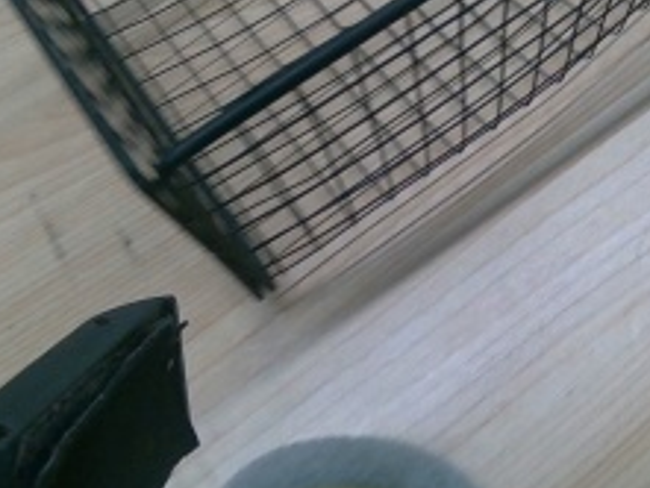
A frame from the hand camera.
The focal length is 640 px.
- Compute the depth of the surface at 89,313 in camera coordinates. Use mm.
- Roughly 210 mm
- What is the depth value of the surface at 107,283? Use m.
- Roughly 0.213 m
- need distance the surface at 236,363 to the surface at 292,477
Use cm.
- Roughly 3.8 cm
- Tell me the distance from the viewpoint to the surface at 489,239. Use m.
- Roughly 0.190 m
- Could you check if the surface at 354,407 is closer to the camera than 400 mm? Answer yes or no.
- Yes
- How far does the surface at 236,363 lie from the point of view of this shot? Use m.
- Roughly 0.193 m
